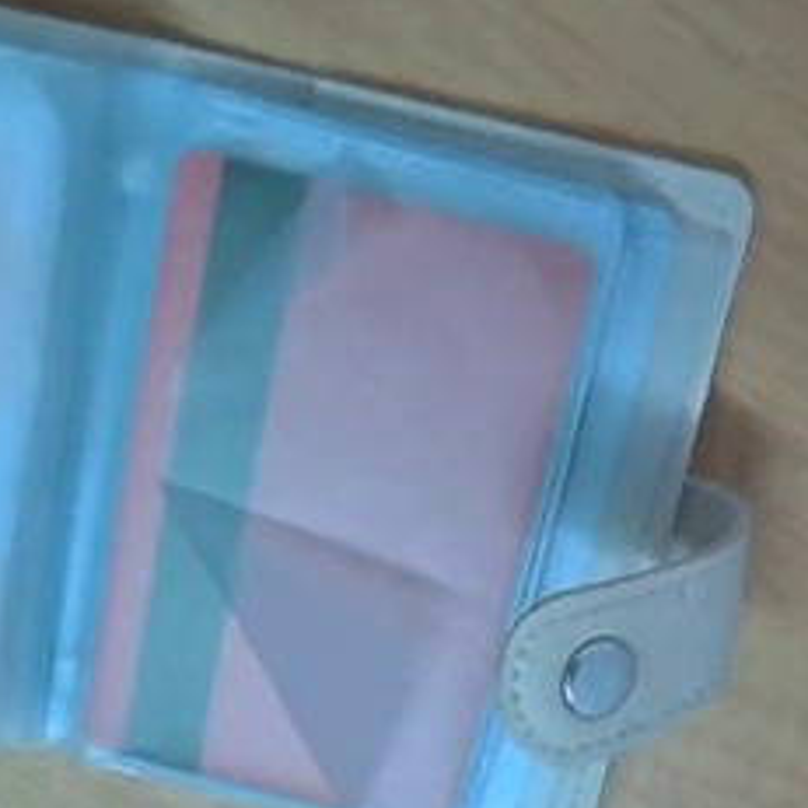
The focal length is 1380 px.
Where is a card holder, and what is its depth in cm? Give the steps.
Location: (173, 414)
Endpoints: (3, 746), (158, 43)
Size in the image = √((158 - 3)² + (746 - 43)²) = 720 px
Physical size ≈ 10.1 cm
Distance = focal length × physical size / size in the image = 1380 × 10.1 / 720 = 19.4 cm
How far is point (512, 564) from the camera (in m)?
0.183
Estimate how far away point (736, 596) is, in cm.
18.1
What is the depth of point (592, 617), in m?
0.162
